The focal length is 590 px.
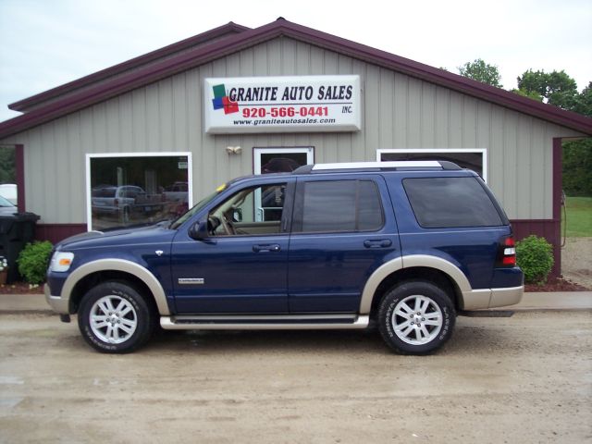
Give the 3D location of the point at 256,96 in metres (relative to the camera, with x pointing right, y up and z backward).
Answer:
(-0.69, 2.20, -10.29)

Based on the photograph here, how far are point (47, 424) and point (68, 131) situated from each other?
7.21m

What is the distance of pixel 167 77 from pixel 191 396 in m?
6.93

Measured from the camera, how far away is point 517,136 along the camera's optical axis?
10.3 m

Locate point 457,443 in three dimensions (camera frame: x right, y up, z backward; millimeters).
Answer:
(1123, -1542, -4074)

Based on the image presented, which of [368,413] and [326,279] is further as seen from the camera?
[326,279]

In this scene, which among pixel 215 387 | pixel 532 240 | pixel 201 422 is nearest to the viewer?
pixel 201 422

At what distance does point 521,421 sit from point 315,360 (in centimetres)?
223

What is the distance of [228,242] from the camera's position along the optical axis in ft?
20.0

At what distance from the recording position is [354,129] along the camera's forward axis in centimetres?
1028

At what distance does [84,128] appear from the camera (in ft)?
34.6

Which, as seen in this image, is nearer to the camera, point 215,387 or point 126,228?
point 215,387

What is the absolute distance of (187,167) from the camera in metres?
10.5

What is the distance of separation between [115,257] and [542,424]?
4269 mm

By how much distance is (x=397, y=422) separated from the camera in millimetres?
4457

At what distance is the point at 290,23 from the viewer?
10.1 m

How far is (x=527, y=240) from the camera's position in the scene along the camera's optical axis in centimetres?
998

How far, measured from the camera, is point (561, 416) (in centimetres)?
454

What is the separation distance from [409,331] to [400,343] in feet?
0.50

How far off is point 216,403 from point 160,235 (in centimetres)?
204

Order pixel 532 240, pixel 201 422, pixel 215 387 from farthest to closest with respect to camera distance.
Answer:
pixel 532 240 → pixel 215 387 → pixel 201 422

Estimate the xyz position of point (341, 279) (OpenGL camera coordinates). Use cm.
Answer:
(47, -59, -602)

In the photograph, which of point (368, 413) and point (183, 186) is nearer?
point (368, 413)
